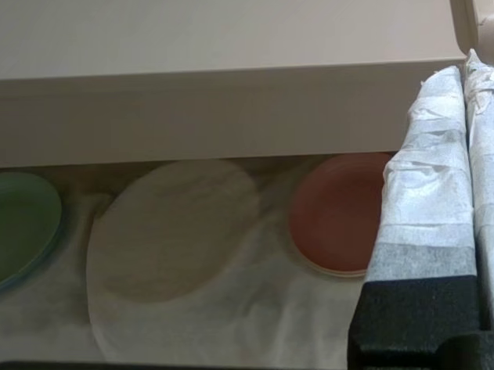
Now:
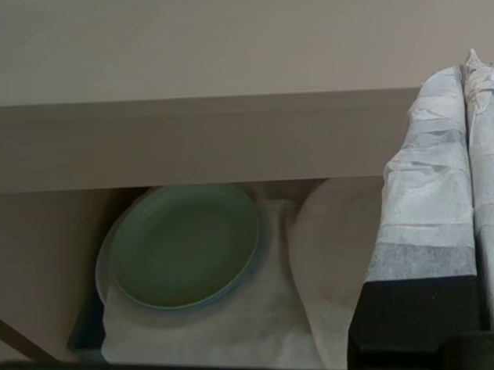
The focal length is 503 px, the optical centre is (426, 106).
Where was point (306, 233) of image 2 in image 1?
[108, 226]
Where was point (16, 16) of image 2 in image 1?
out of view
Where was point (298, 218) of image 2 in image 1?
[104, 211]
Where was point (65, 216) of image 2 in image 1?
out of view
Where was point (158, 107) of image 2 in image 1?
out of view
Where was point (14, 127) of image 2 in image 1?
out of view
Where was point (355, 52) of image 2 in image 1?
out of view
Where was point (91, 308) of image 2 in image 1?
out of view
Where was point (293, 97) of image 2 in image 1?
out of view
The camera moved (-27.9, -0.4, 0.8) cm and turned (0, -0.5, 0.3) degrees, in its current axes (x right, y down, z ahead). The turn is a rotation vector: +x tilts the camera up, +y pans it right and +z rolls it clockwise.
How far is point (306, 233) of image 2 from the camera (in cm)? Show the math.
Same point in image 1: (108, 226)
Lens distortion: too large to triangulate
Depth by eye ~ 70.2 cm
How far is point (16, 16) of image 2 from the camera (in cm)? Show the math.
Same point in image 1: out of view, so can't triangulate
Depth by eye ~ 36.7 cm
